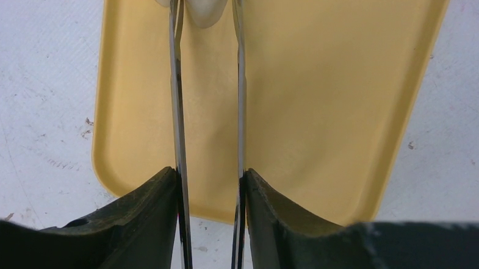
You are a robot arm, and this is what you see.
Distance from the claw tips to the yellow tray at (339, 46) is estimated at 5.0in.
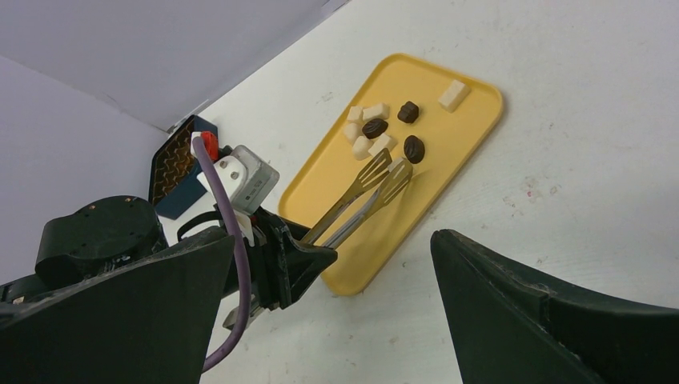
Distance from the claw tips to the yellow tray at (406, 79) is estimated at 15.6in.
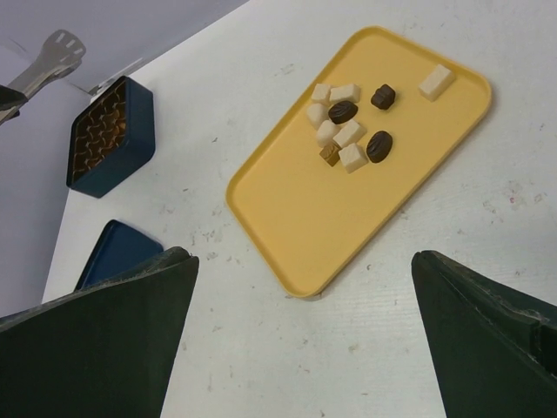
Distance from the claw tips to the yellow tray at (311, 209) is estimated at 12.0in.
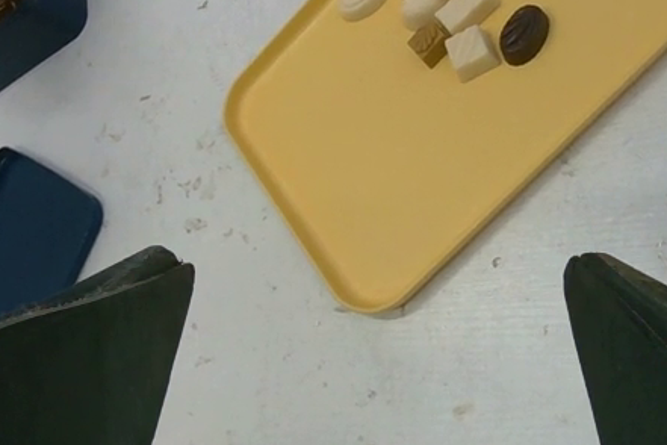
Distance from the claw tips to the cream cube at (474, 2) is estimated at 11.3in.
